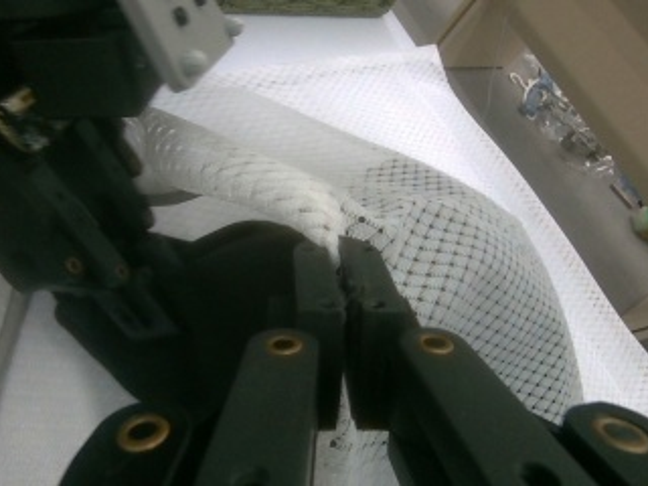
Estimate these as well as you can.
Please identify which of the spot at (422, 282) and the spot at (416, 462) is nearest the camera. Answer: the spot at (416, 462)
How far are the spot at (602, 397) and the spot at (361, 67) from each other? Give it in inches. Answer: approx. 12.7 inches
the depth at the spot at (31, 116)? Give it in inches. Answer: approx. 4.5 inches
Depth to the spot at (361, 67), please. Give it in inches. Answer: approx. 15.1 inches
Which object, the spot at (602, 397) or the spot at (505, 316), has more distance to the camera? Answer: the spot at (602, 397)
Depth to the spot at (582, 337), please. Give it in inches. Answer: approx. 14.3 inches
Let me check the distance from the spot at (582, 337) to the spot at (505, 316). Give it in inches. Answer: approx. 9.9 inches
